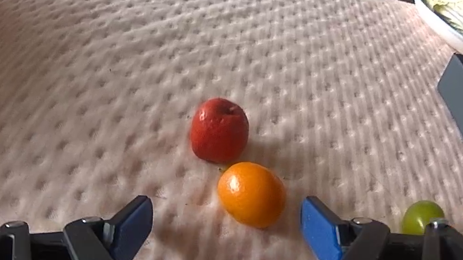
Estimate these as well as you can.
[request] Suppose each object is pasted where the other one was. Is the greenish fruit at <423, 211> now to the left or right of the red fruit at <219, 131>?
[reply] left
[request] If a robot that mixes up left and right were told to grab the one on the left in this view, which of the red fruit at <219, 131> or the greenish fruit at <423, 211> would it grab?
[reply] the greenish fruit
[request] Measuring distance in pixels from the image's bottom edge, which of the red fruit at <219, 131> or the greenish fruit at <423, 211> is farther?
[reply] the red fruit
